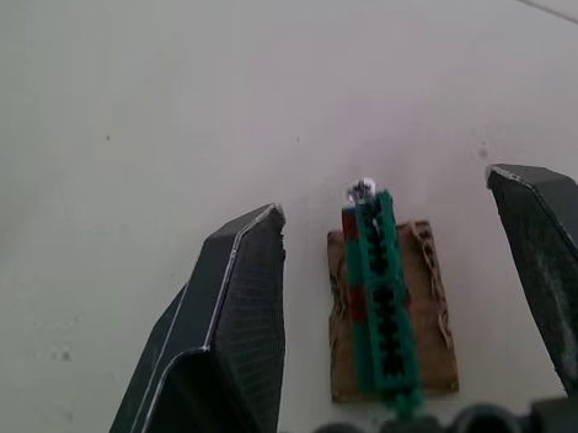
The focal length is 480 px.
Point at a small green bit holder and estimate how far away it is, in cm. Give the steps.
Position in the image: (379, 301)
Edges: (349, 303), (407, 296)
Span in the image = √((407 − 349)² + (303 − 296)²) = 58 px
Real span ≈ 1.1 cm
Depth = focal length × real span / span in the image = 480 × 1.1 / 58 = 9.1 cm
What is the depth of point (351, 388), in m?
0.091
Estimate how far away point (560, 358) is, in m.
0.075
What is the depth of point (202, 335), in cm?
6.2
